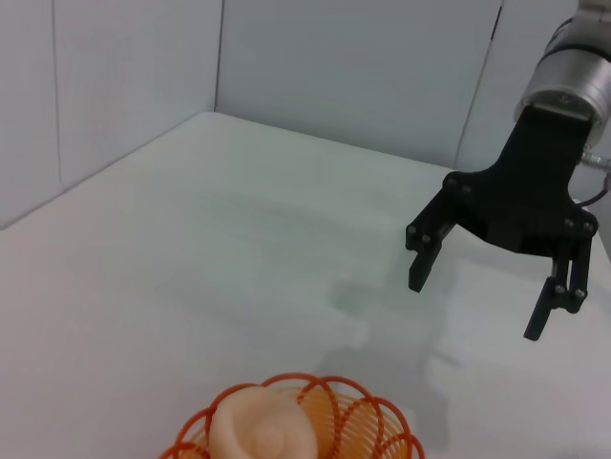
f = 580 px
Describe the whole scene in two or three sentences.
A black two-fingered robot gripper hangs open over a plain white surface with pale panels behind it. At the bottom edge, a woven basket with a looped orange-red rim holds a pale, rounded item that looks like a bun.
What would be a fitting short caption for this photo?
Robot gripper near a woven basket
Which is farther out, the spot at 26,167 or the spot at 536,119?
The spot at 26,167
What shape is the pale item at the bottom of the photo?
Rounded, like a bun
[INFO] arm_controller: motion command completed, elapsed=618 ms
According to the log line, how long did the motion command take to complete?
The motion command took 618 ms to complete.
